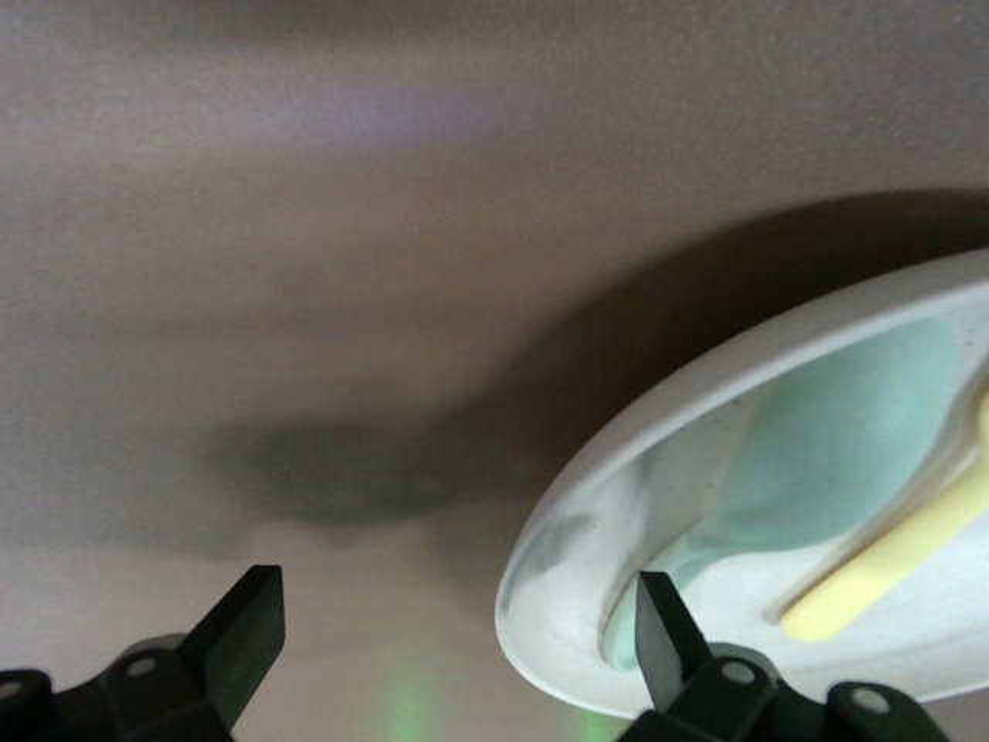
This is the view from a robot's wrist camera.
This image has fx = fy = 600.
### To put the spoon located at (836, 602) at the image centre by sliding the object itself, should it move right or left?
left

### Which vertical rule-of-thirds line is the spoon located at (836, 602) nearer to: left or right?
right

